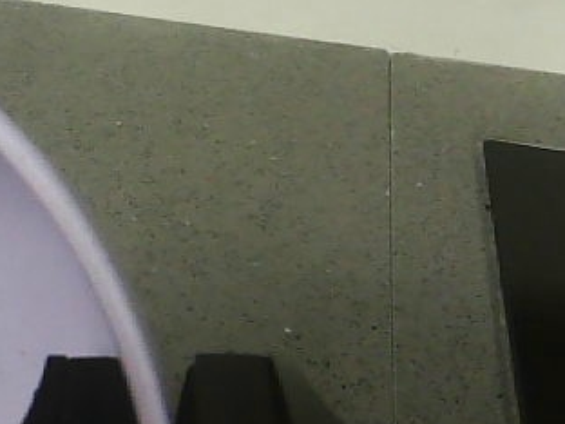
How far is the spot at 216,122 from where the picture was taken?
Maybe 59.8 centimetres.
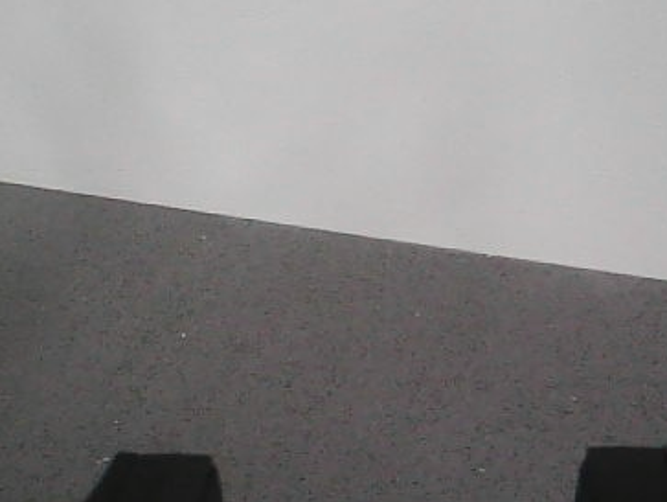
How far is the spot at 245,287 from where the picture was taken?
Maybe 68.0 centimetres.
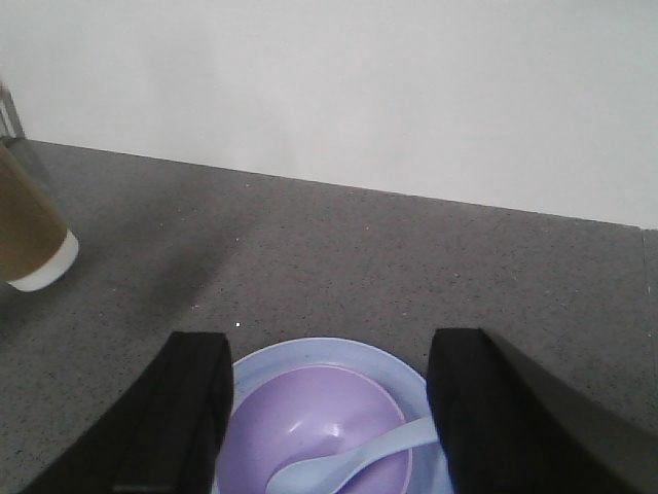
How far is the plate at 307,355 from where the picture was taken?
Maybe 45.3 centimetres.
